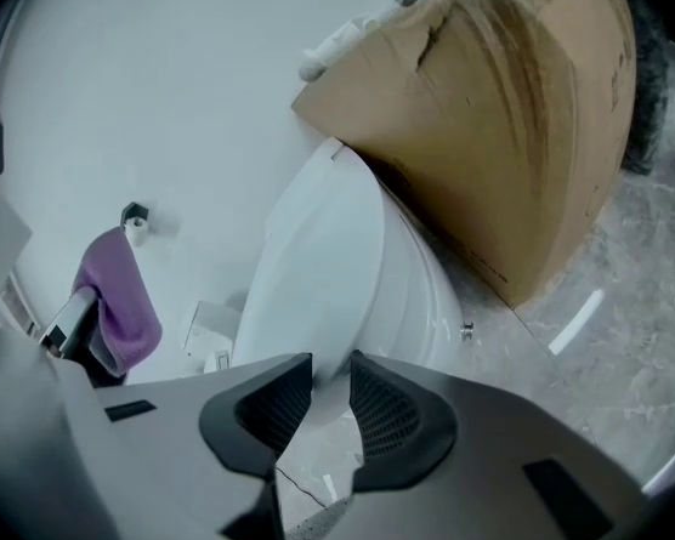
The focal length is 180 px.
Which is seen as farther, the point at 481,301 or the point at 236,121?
the point at 236,121

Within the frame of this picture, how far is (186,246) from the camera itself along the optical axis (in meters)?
0.798

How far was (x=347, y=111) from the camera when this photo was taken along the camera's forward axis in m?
0.242

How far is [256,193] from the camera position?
757mm

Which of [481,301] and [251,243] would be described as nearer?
[481,301]

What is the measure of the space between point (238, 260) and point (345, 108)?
947mm

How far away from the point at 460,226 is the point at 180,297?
1.482 metres

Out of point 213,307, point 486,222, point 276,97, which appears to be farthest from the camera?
point 213,307

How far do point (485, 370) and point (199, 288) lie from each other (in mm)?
1428

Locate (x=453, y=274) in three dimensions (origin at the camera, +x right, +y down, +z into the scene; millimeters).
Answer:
(374, 18, 539)

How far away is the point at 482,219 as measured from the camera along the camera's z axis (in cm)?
21.1

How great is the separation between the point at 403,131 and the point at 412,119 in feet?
0.122

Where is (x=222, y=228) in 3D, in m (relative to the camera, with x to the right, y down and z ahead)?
(-0.575, -0.204, 0.812)

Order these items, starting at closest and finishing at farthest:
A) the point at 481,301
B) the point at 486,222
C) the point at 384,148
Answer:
the point at 486,222
the point at 384,148
the point at 481,301

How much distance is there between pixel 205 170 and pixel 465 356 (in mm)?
1162

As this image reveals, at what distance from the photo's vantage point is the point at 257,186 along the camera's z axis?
737 mm

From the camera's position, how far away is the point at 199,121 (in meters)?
0.477

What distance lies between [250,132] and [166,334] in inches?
65.83

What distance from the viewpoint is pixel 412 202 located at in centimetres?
45.4

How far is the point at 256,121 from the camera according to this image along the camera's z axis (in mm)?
559

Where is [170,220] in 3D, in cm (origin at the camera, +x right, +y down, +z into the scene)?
(-81.2, -23.6, 68.0)

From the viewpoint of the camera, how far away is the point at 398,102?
13.7 cm

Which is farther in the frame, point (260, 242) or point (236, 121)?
point (260, 242)
